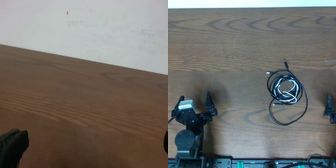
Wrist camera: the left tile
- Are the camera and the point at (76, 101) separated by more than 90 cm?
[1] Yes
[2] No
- 2
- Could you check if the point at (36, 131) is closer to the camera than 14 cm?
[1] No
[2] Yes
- 1
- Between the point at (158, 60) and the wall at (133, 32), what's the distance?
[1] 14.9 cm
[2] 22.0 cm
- 1
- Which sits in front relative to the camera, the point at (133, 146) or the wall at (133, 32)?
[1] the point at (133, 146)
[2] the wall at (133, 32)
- 1
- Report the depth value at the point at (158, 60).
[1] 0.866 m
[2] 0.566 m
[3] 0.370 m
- 2
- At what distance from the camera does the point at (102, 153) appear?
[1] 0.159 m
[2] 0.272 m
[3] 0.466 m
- 2
